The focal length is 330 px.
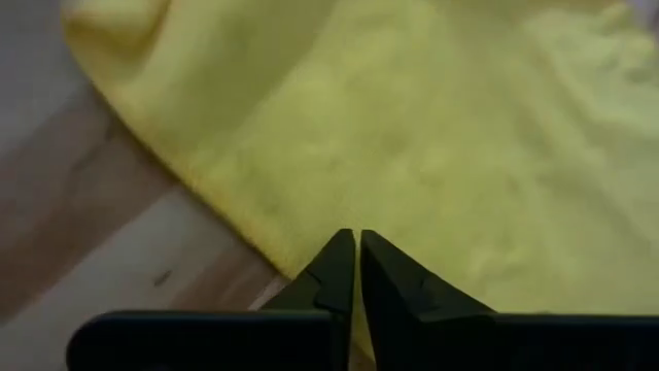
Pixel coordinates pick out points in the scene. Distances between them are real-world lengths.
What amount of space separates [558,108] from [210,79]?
0.164m

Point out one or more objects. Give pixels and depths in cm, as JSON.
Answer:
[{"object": "towel", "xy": [432, 155], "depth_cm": 14.5}]

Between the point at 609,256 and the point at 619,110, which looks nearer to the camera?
the point at 609,256

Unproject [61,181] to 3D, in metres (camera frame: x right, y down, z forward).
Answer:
(-0.086, -0.002, 0.104)

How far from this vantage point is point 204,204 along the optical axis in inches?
4.64

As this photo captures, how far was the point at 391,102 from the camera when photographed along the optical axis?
14.6cm

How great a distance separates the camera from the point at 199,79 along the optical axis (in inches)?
4.75

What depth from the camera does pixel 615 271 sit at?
15.0cm

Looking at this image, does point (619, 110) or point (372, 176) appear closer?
point (372, 176)

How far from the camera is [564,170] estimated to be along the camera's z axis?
158mm

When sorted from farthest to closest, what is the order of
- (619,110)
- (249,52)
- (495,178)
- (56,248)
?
(619,110) > (495,178) > (249,52) > (56,248)

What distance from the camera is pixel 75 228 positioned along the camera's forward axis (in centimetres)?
10.2

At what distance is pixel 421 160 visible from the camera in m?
0.143

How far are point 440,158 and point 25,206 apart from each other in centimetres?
14.8

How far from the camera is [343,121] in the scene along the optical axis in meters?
0.139

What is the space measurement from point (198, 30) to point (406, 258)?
0.356 ft

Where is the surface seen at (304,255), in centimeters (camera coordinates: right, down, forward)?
(-1.0, 2.4, 12.2)

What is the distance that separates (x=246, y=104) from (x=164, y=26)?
39 millimetres
